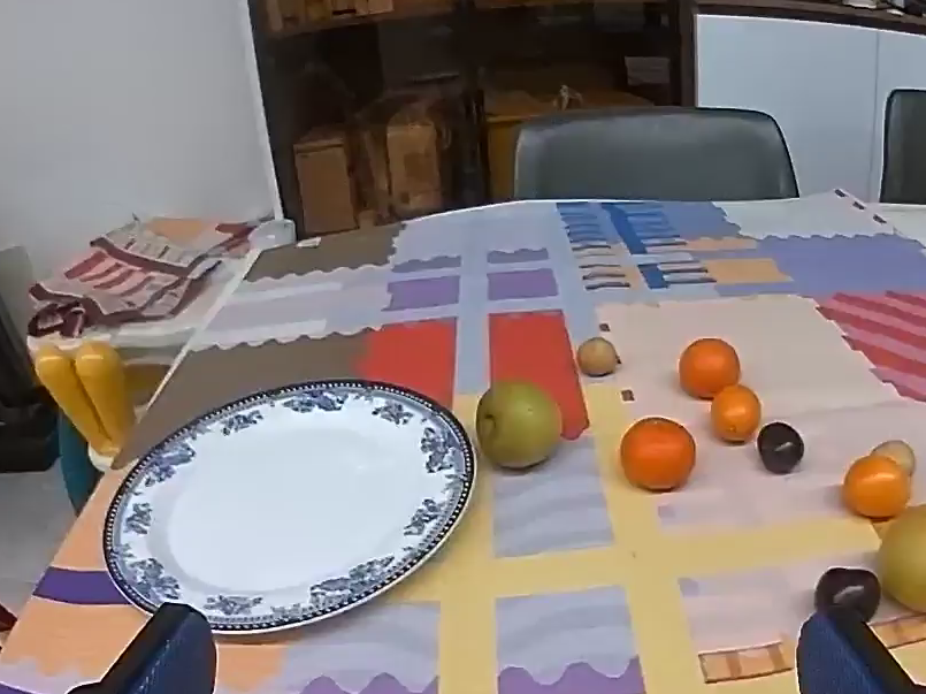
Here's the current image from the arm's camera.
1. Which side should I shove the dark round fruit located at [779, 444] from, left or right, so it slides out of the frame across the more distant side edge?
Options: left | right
right
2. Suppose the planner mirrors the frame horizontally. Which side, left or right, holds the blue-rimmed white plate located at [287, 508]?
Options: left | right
right
